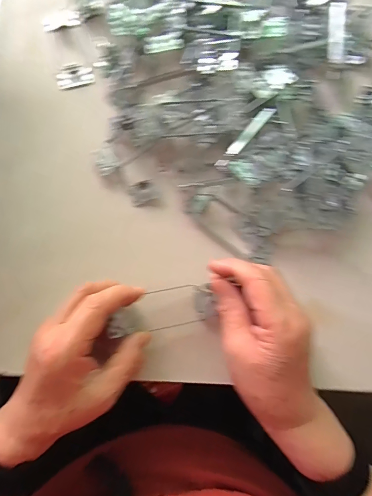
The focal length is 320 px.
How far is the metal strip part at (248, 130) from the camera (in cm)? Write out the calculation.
Endpoints: (271, 108), (228, 156)
Physical size ≈ 6.6 cm
Size in pixels = √((271 - 228)² + (156 - 108)²) = 64 px
Depth = focal length × physical size / size in pixels = 320 × 6.6 / 64 = 33.0 cm
